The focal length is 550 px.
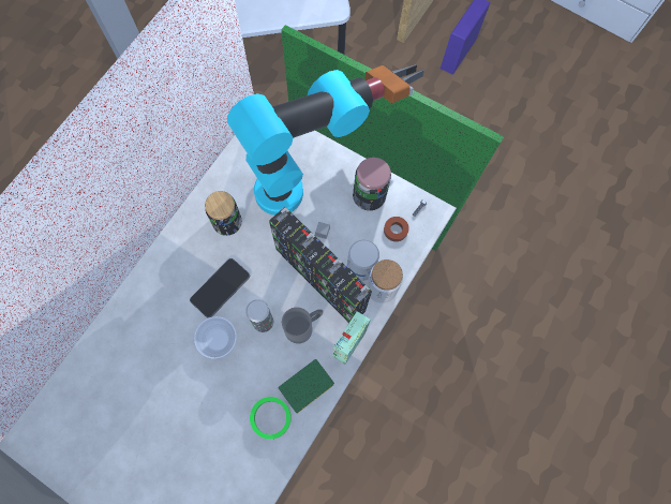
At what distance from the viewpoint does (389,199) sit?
1.49 meters

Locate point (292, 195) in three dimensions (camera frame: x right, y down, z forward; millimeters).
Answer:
(-114, -148, 1450)

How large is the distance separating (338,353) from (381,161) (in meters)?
0.48

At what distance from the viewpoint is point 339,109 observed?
3.972ft

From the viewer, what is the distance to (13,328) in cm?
114.1

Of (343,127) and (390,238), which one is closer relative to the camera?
(343,127)

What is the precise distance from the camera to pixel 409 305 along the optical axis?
210.0cm

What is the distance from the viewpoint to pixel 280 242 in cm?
132.5

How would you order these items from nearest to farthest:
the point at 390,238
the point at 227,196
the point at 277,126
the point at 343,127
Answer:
1. the point at 277,126
2. the point at 343,127
3. the point at 227,196
4. the point at 390,238

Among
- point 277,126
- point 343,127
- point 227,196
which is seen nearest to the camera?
point 277,126

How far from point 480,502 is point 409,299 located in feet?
2.41

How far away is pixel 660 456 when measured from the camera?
1946 millimetres

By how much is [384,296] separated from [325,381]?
0.805 feet

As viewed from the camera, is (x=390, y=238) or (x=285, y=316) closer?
(x=285, y=316)

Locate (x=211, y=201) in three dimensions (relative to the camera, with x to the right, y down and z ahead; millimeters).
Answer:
(-305, -126, 1346)

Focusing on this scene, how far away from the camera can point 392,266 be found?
4.229 ft

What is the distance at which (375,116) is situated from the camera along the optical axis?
5.239 feet

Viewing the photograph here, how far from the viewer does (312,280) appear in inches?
53.04

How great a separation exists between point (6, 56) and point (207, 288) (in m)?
1.84

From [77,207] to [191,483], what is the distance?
673mm

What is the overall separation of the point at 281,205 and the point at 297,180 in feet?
0.38

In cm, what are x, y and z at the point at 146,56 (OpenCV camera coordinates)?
(-37.4, -38.7, 107.9)
